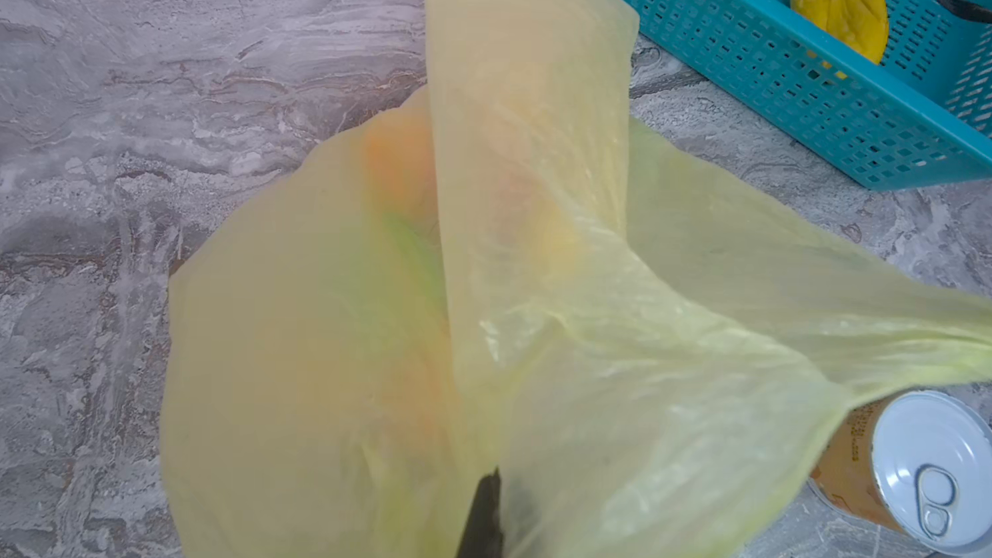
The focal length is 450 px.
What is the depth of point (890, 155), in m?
0.299
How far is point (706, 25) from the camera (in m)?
0.309
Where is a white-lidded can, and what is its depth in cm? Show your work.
Location: (912, 469)
Edges: (896, 529), (953, 398)
Apparent span = √((953 − 896)² + (529 − 398)²) = 143 px
Actual span ≈ 7.4 cm
Depth = focal length × actual span / apparent span = 450 × 7.4 / 143 = 23.3 cm
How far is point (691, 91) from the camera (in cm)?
36.2
